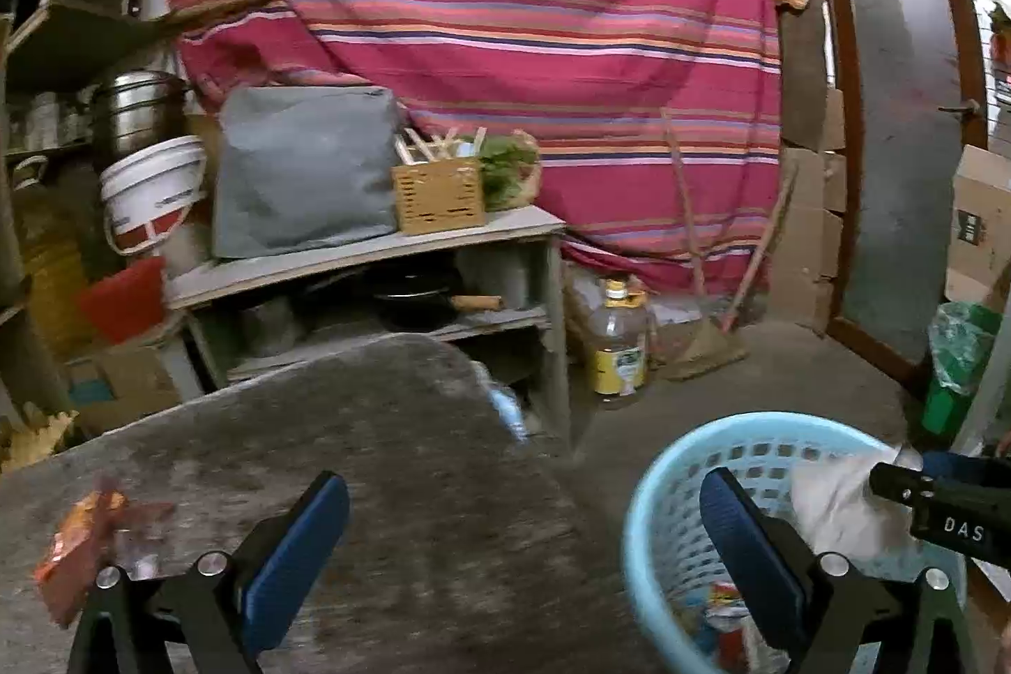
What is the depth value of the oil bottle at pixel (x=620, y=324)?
The oil bottle at pixel (x=620, y=324) sits about 43.2 inches away.

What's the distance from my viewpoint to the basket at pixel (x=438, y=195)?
The depth is 28.6 inches.

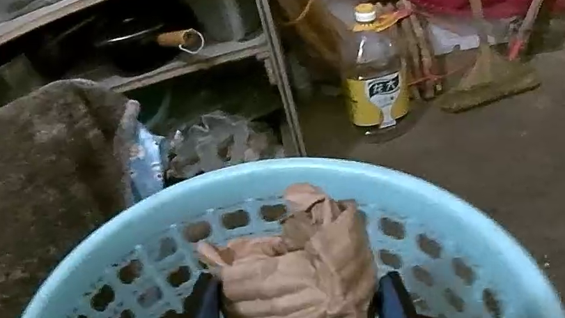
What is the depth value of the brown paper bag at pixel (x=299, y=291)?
The brown paper bag at pixel (x=299, y=291) sits about 4.4 inches away.

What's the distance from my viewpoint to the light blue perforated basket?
The depth is 7.7 inches.

